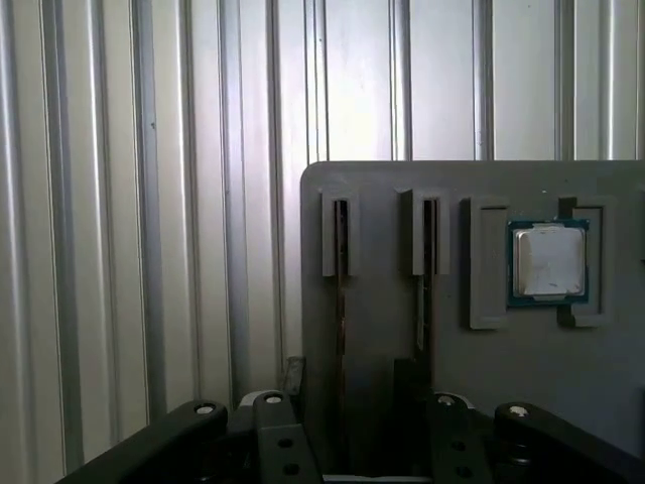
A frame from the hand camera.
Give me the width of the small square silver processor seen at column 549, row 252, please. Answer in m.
0.032 m.
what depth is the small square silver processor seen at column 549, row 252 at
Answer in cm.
17.0 cm.
